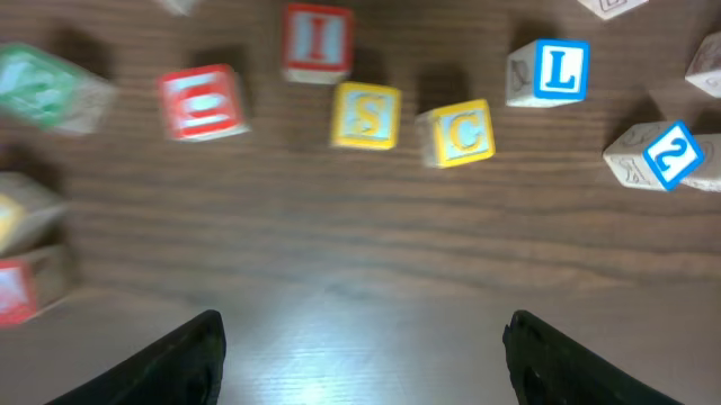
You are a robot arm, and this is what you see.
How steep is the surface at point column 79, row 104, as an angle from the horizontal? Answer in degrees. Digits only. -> 86
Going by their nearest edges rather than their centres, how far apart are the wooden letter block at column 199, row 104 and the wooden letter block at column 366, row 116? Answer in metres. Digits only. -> 0.042
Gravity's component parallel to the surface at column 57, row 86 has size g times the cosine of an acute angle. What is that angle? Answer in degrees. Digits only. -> 86
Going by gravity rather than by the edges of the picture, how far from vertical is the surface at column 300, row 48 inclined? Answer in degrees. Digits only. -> 89
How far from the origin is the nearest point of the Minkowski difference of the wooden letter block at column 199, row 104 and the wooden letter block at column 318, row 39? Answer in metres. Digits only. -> 0.023
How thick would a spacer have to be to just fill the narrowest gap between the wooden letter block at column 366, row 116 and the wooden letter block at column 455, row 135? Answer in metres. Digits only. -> 0.015
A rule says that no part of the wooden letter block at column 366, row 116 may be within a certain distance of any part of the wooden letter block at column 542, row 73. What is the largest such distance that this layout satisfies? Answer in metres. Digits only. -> 0.070
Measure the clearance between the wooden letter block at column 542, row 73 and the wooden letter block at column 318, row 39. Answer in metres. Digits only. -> 0.092
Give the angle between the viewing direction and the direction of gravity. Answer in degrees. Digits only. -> 10
